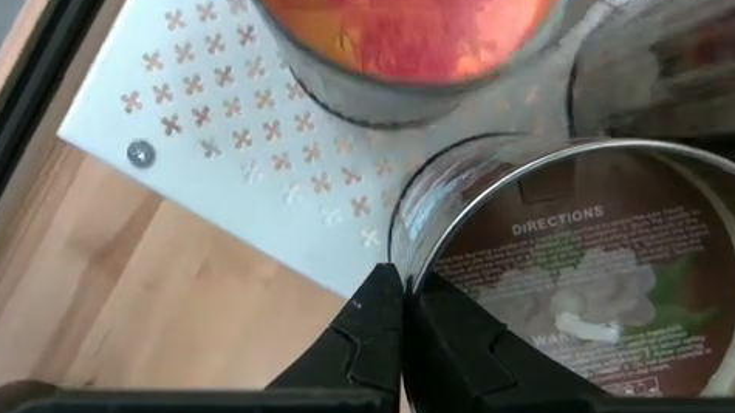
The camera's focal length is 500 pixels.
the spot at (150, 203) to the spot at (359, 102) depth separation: 198 mm
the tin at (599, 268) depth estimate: 121 mm
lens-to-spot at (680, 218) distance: 118 mm
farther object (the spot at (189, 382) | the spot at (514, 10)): the spot at (189, 382)
